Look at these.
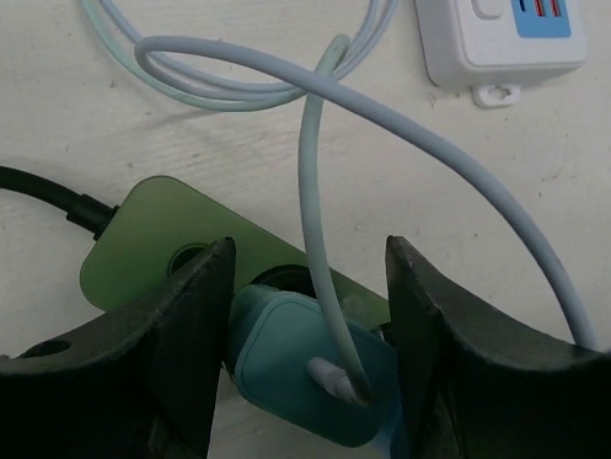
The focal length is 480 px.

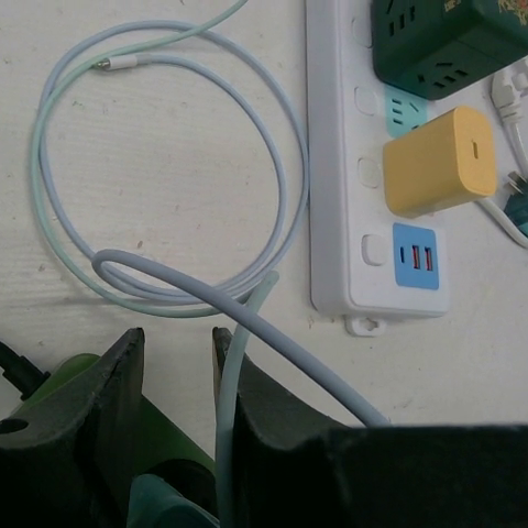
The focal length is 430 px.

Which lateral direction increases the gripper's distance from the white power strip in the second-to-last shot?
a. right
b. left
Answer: b
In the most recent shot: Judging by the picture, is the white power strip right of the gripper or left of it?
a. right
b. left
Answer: a
